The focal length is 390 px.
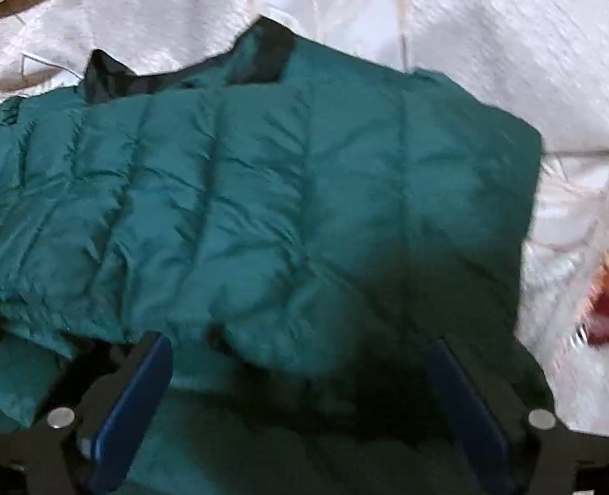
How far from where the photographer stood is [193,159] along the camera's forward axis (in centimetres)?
19.1

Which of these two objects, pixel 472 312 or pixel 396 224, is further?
pixel 396 224

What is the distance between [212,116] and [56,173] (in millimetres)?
104

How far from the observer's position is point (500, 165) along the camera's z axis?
0.174 meters

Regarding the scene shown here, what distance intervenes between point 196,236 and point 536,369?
0.163m

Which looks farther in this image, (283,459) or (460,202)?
(460,202)

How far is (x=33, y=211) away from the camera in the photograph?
182mm

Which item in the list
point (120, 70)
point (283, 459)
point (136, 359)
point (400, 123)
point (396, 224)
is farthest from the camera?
point (120, 70)

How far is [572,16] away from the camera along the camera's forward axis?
0.182 meters

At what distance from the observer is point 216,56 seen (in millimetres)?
260

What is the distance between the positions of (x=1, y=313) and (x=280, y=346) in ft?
0.570

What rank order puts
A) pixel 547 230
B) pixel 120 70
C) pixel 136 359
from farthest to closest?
1. pixel 120 70
2. pixel 547 230
3. pixel 136 359

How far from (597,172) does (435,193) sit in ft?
0.495

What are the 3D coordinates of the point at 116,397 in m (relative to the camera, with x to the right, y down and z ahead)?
(-0.042, 0.035, 0.077)

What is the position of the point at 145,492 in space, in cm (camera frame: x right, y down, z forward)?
(-6.2, 9.7, 12.3)

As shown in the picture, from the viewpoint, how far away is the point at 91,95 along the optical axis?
255 millimetres

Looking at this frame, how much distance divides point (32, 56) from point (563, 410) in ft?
1.590

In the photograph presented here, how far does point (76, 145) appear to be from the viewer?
20.5 cm

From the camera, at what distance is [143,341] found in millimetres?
101

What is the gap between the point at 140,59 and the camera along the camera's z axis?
0.268 metres

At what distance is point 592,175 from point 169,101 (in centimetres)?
28.2

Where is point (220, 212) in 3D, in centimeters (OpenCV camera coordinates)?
(-3.9, -1.6, 17.7)

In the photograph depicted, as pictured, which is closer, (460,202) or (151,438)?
(151,438)
